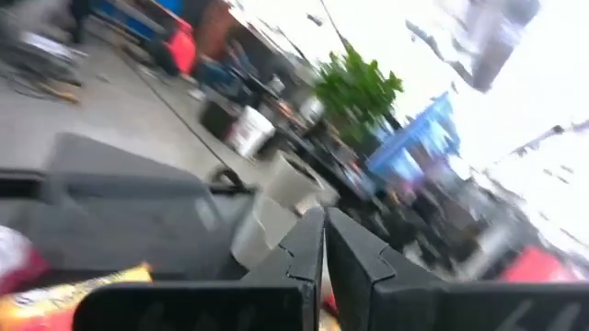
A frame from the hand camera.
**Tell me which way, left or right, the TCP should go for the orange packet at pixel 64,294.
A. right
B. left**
B

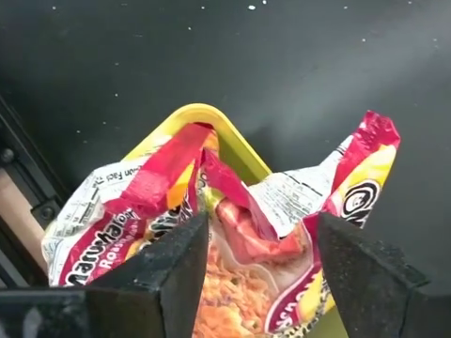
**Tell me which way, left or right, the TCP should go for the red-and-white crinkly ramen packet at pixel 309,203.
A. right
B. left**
A

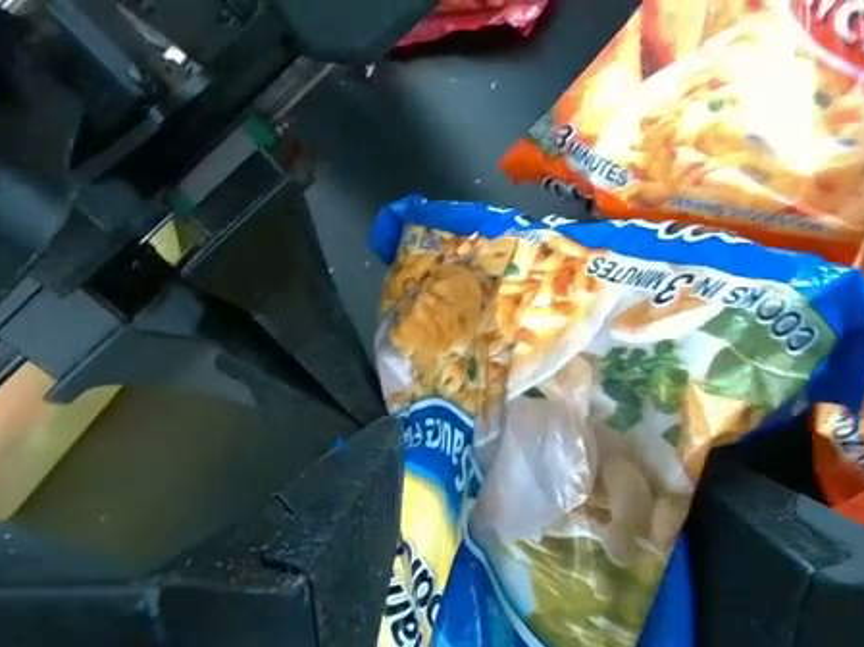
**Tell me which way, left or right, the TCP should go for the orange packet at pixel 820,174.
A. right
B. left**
A

